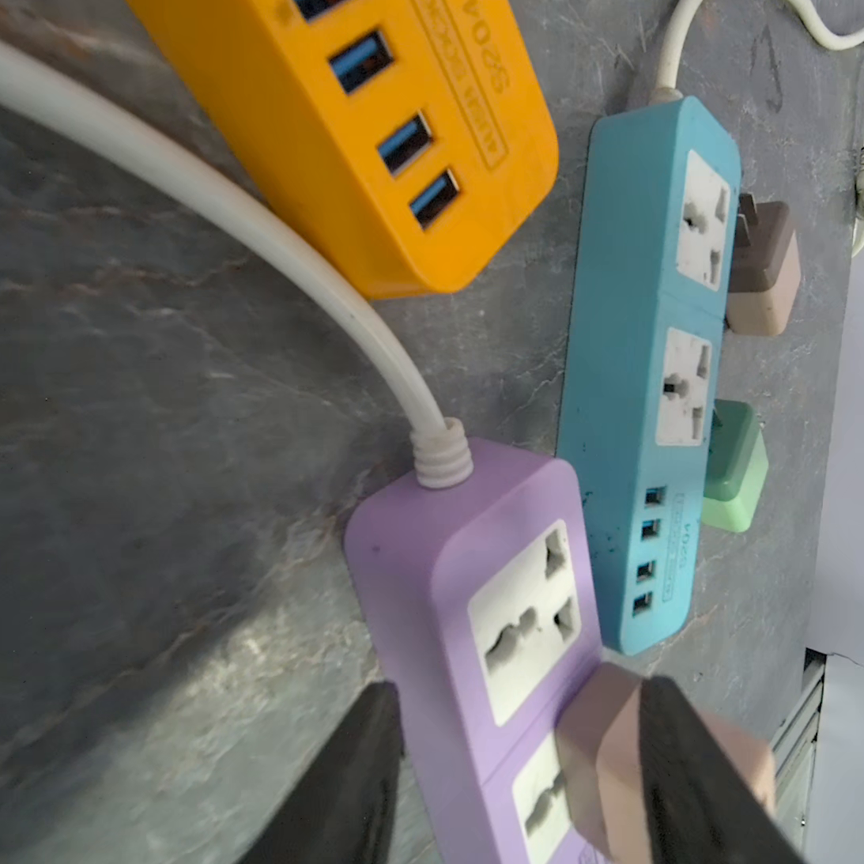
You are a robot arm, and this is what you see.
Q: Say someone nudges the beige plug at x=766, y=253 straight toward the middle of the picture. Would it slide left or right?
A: left
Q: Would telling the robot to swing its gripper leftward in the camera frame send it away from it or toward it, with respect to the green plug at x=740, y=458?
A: away from it
